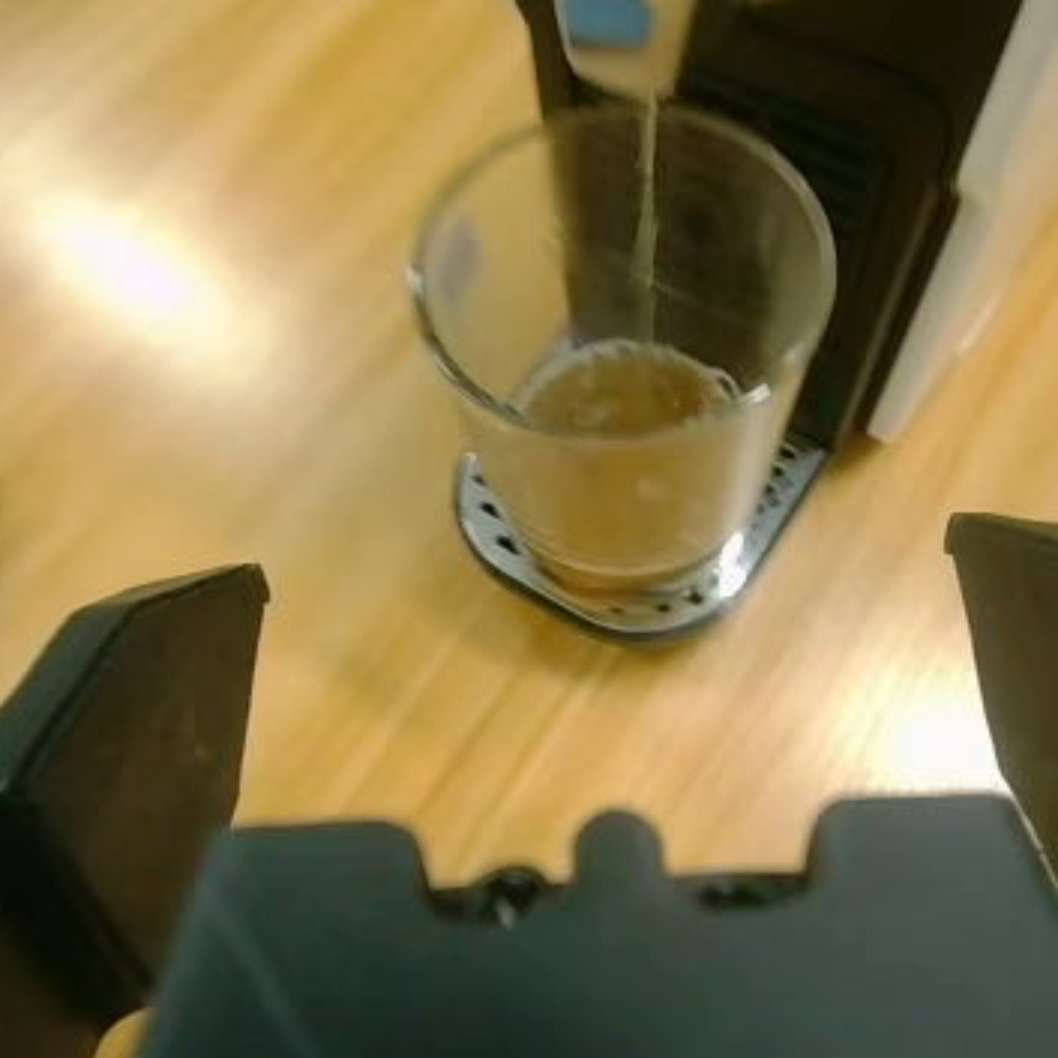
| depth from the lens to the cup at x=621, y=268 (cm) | 19.4 |
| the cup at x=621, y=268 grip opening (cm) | 6.8 |
